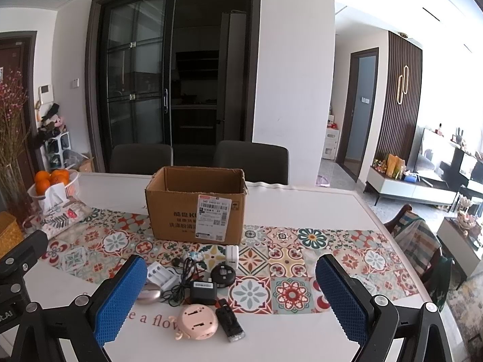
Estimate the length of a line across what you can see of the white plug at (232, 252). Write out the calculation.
True size ≈ 5.0 cm
Endpoints: (232, 245), (232, 267)
Apparent size = 267 - 245 = 22 px
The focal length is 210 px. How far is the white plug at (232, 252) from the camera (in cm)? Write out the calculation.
Depth = focal length · true size / apparent size = 210 · 5.0 / 22 = 47.7 cm
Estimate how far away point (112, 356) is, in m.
0.243
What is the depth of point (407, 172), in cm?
200.8
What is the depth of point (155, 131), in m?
1.755
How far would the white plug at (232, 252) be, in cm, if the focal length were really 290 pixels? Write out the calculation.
Depth = focal length · true size / apparent size = 290 · 5.0 / 22 = 65.9 cm
